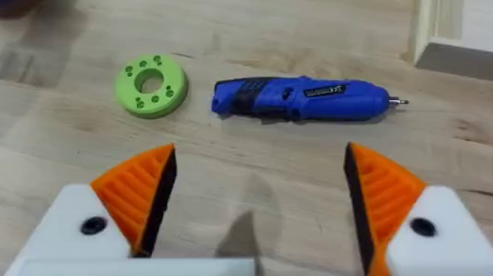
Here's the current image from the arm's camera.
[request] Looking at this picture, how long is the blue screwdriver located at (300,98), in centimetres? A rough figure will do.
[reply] ~22 centimetres
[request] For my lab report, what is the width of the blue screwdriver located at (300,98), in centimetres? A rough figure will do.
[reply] ~5 centimetres
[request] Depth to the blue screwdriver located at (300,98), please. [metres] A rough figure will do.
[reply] ~0.39 metres
